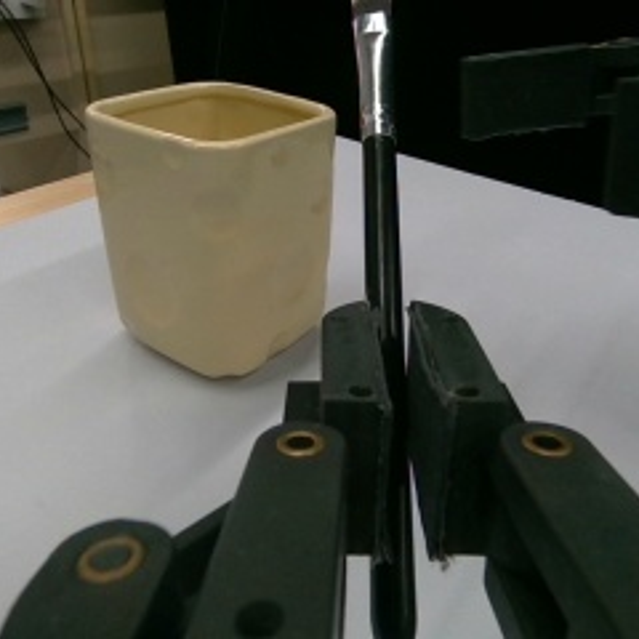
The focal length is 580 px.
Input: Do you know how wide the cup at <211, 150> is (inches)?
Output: 4 in.
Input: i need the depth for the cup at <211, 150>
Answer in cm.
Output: 20 cm.
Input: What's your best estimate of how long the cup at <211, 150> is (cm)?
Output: 14 cm.
